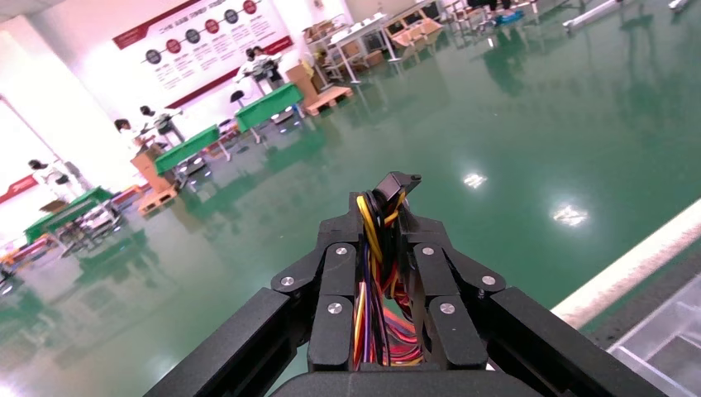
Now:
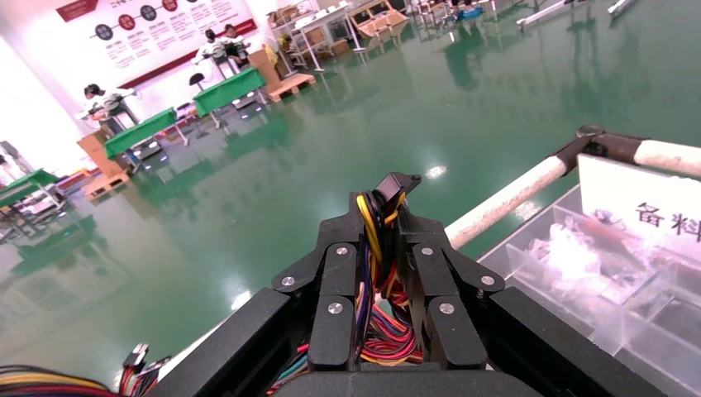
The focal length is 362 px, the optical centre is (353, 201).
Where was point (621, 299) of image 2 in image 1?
out of view
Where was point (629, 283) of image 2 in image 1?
out of view
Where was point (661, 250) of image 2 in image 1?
out of view
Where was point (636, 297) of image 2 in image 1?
out of view
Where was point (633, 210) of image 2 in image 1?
out of view
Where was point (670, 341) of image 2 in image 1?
out of view
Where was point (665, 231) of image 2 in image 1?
out of view
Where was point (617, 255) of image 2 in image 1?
out of view
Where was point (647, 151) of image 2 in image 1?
out of view
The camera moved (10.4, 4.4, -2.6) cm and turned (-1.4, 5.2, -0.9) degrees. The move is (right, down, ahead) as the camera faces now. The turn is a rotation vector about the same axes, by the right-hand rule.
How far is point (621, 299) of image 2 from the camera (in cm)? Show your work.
In image 1: out of view, so can't triangulate
Estimated depth ≈ 29.3 cm
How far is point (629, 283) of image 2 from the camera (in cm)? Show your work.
In image 1: out of view, so can't triangulate
Estimated depth ≈ 31.1 cm
